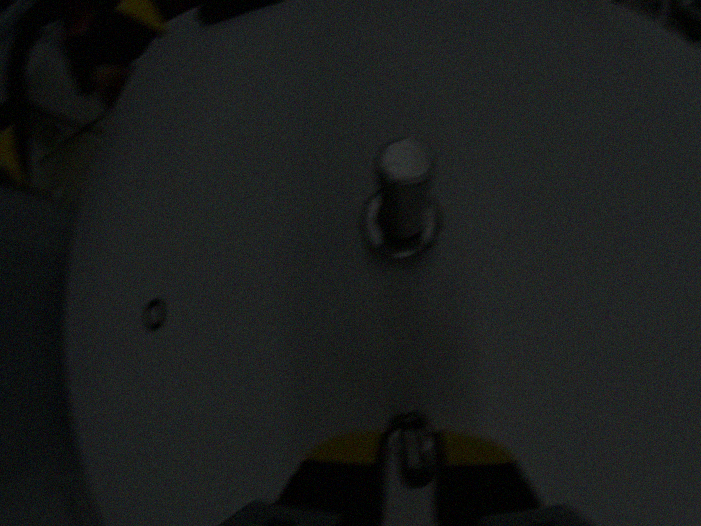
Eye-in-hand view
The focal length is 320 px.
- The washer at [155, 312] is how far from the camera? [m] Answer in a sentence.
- I'd say 0.164m.
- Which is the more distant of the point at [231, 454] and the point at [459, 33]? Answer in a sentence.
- The point at [459, 33] is deeper.
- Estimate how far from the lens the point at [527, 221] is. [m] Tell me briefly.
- 0.148m or so.
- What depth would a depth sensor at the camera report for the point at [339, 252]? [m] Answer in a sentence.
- It's roughly 0.156m from the lens.
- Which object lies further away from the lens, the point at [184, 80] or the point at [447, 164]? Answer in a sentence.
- The point at [184, 80] is farther.
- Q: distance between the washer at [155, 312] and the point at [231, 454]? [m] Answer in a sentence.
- They're about 0.092m apart.
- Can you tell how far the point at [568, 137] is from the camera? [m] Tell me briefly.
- Estimated at 0.158m.
